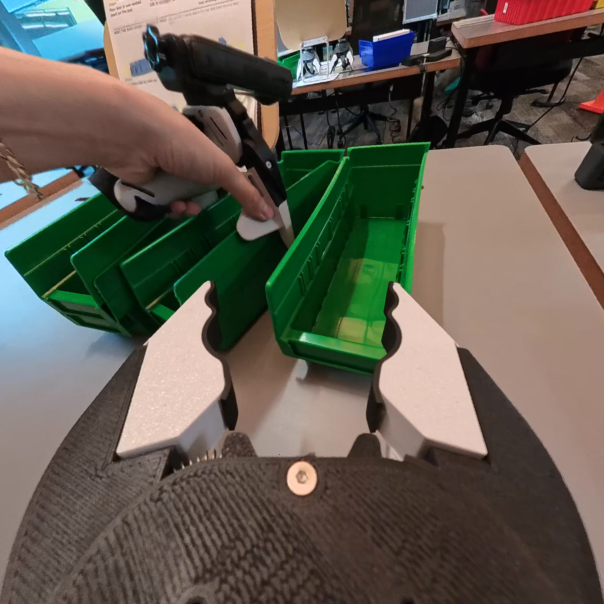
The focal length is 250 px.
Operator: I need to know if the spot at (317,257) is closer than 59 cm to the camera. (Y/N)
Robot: Y
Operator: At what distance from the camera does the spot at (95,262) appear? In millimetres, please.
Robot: 243 mm or so.
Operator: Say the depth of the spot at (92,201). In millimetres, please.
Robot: The camera is 318 mm from the spot at (92,201).
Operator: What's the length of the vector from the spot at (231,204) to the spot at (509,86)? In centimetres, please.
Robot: 219.6 cm or so.
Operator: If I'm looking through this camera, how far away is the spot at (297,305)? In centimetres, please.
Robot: Depth: 24.4 cm.
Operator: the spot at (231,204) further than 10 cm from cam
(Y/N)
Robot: Y
